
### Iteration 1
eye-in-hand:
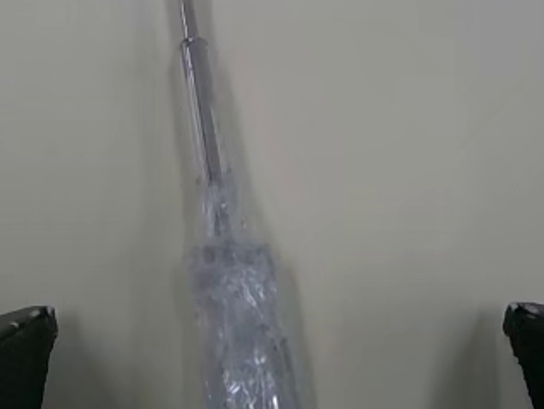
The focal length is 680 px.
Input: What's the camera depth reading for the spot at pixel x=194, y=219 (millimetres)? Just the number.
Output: 111

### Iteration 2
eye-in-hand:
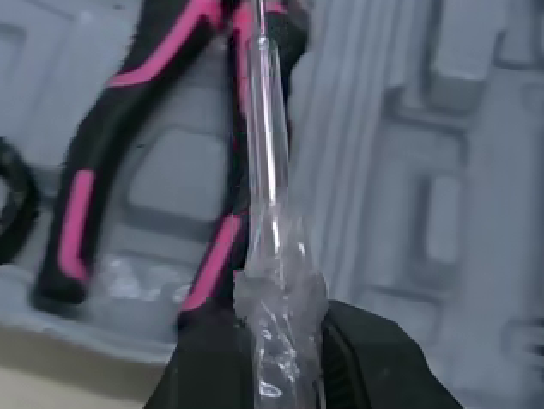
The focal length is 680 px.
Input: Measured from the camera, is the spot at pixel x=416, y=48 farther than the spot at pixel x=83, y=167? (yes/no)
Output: yes

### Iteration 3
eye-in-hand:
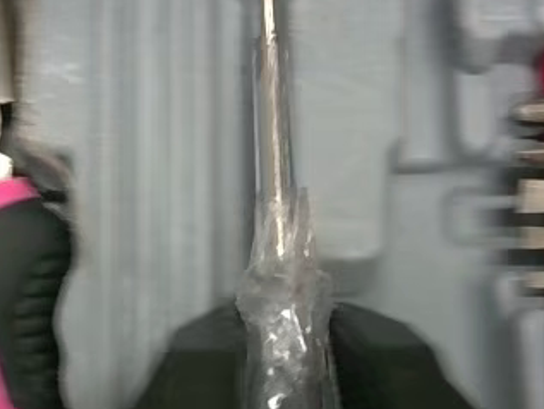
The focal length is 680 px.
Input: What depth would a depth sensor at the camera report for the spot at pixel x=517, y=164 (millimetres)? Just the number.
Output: 124
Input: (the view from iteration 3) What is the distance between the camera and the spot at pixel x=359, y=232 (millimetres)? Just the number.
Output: 112

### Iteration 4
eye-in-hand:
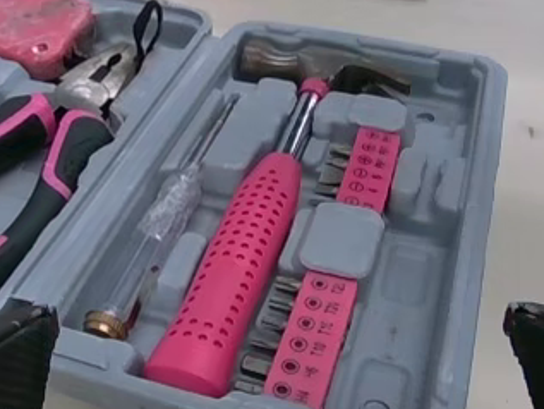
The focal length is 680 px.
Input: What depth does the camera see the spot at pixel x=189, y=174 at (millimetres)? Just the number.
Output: 234
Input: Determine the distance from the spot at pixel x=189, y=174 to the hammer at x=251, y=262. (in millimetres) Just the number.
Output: 48
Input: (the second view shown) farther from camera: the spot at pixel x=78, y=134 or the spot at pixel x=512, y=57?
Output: spot at pixel x=512, y=57
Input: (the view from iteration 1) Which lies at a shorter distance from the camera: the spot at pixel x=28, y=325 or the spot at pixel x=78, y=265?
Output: spot at pixel x=28, y=325
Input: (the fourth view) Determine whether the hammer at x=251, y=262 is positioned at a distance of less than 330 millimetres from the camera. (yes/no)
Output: yes
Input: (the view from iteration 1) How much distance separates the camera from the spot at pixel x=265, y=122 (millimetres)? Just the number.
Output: 118
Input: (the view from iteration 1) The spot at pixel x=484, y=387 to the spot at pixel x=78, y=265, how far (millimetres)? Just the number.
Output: 67
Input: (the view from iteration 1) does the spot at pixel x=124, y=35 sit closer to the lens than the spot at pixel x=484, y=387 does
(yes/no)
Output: no
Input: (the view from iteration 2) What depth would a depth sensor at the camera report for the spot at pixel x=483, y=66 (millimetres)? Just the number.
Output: 193
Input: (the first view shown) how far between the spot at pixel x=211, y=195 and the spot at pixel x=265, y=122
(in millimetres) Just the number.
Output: 16
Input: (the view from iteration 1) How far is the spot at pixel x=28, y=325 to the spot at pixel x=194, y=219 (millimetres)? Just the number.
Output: 34
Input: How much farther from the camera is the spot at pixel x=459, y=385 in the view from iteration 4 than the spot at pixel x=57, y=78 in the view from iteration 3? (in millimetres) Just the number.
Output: 56
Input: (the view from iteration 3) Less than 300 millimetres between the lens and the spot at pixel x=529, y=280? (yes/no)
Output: yes
